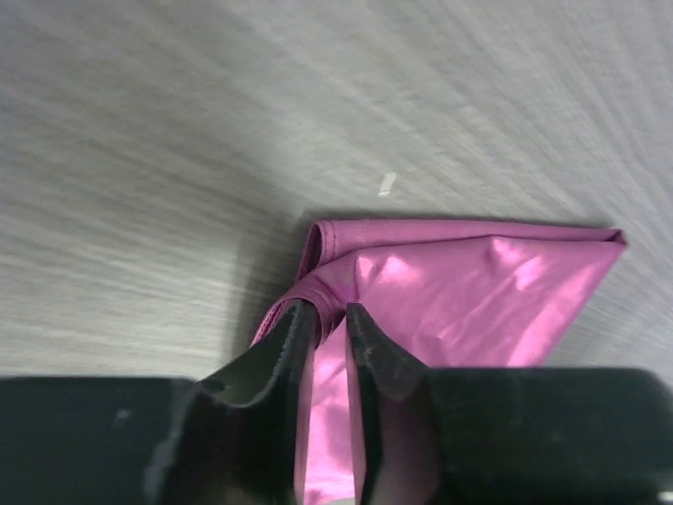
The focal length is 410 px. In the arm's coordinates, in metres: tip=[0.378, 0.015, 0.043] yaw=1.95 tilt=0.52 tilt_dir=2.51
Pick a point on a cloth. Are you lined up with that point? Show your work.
Cloth: pixel (468, 294)
Going straight down, the gripper lands at: (303, 270)
Offset right in the picture ≈ 0.103 m
Offset up in the picture ≈ -0.055 m
Picture right, in the arm's axes = (cos(yaw), sin(yaw)) = (cos(1.95), sin(1.95)) = (-0.370, 0.929)
Picture up, in the arm's axes = (-sin(yaw), cos(yaw)) = (-0.929, -0.370)
Move = offset right × picture right + offset up × picture up = 0.103 × (-0.370, 0.929) + (-0.055) × (-0.929, -0.370) = (0.013, 0.116) m
New position = tip + move = (0.378, 0.015) + (0.013, 0.116) = (0.391, 0.131) m
Distance to move = √(0.013² + 0.116²) = 0.117 m
Lined up (within 0.02 m)? 0.117 ≥ 0.02, so no
